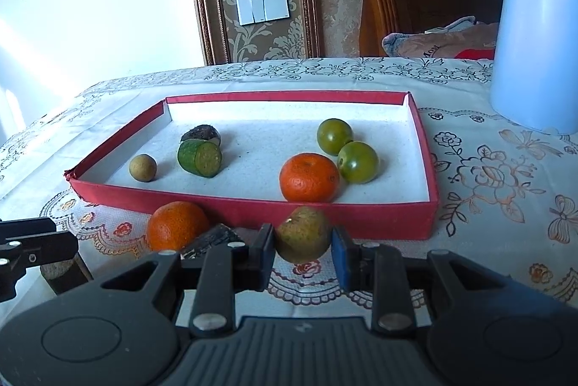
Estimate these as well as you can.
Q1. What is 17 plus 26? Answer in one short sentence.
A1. 17 plus 26 is 43.

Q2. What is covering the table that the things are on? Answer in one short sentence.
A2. The table is covered with a pale cloth decorated with a floral pattern.

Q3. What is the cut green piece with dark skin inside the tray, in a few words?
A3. A cut piece of cucumber or similar vegetable

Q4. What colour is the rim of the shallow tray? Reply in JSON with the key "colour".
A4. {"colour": "red"}

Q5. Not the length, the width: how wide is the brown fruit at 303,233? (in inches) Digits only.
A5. 1.0

